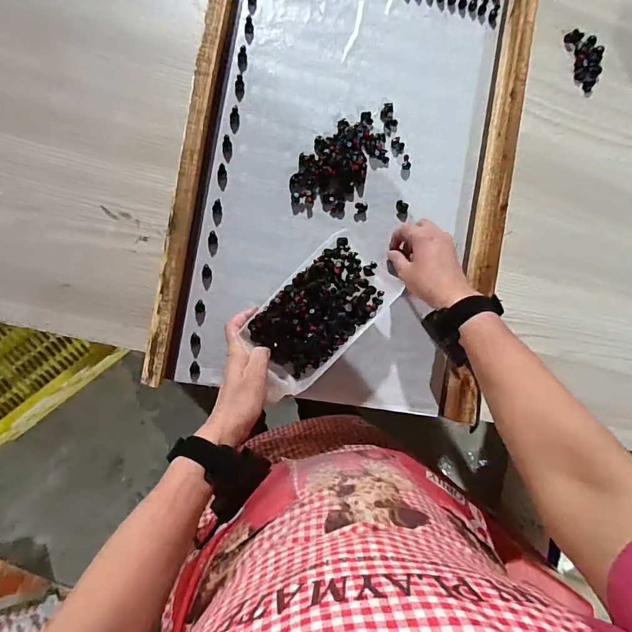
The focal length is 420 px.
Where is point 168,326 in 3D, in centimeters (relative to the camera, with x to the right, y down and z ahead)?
(-16.5, 1.2, 46.8)

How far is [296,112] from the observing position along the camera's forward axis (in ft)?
1.72

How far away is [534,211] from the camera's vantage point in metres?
0.62

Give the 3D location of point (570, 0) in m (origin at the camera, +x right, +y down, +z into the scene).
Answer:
(0.348, -0.431, 0.573)

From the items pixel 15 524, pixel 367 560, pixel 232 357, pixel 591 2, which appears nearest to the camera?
pixel 367 560

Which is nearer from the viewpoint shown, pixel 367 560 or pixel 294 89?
pixel 367 560

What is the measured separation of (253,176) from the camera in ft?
1.70

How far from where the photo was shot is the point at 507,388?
1.156ft

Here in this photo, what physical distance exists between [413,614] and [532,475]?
188 millimetres

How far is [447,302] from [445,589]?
0.27 m

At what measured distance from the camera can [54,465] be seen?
111.2cm

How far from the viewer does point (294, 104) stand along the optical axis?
523 millimetres

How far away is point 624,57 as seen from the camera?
587 mm

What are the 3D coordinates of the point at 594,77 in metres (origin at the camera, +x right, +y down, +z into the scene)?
(0.391, -0.334, 0.587)

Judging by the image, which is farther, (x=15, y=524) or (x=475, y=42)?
(x=15, y=524)

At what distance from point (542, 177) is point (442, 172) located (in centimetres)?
17.2

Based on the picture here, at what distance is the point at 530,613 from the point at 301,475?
0.25 meters

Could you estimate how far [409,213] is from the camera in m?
0.55

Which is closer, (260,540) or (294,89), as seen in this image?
(260,540)

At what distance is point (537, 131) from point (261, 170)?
0.40 m

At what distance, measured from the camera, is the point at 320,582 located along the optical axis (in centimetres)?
21.5

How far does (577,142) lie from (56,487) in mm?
1381

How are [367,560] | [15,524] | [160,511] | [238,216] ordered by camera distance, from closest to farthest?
[367,560] → [160,511] → [238,216] → [15,524]
